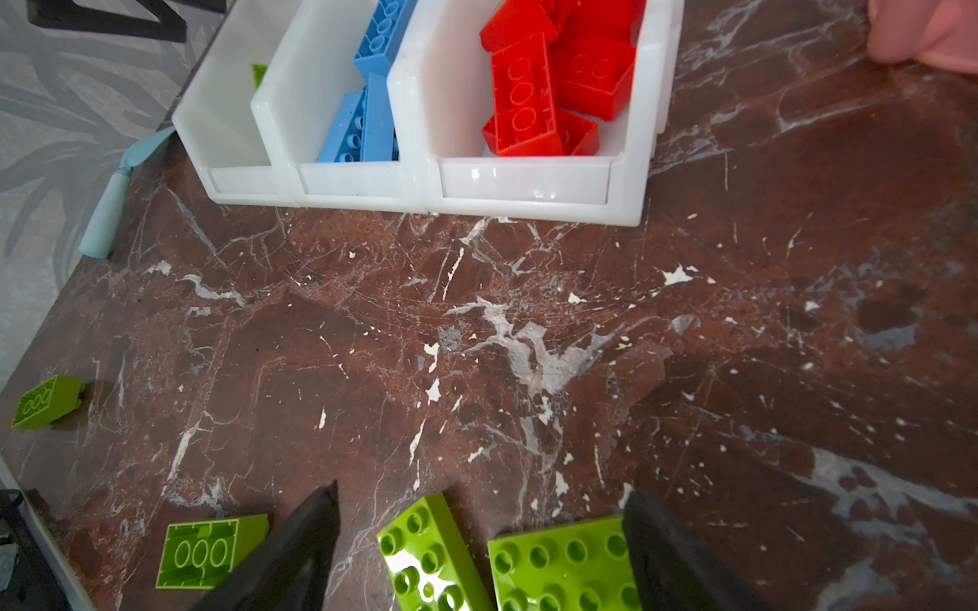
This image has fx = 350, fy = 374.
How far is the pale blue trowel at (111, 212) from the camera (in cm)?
42.4
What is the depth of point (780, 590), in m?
0.125
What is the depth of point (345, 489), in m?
0.206
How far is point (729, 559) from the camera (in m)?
0.133
